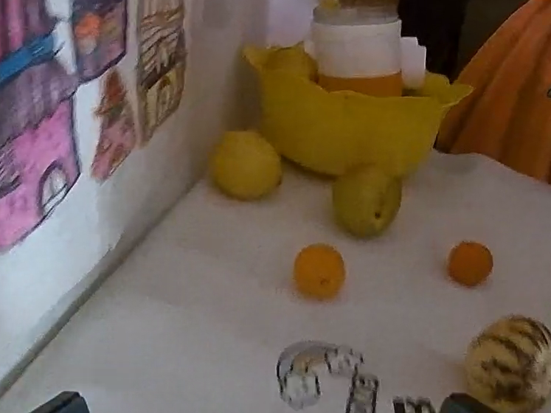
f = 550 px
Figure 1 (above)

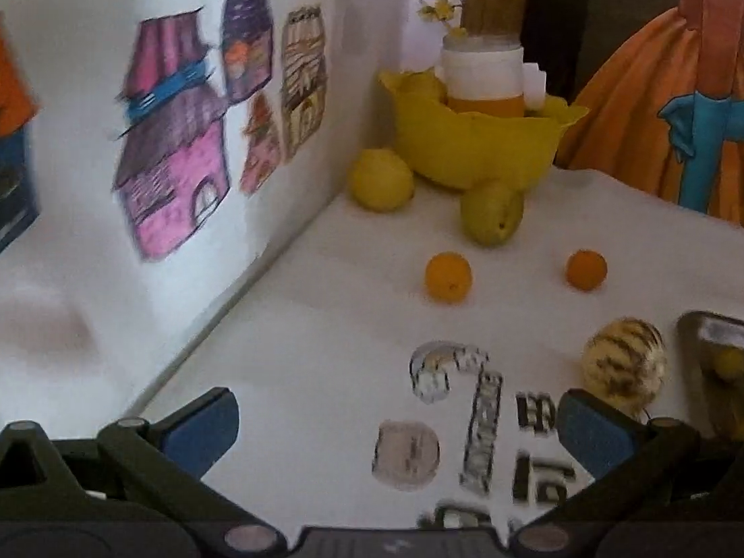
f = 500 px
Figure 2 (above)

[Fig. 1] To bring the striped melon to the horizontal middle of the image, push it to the left.
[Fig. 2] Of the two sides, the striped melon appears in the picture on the right.
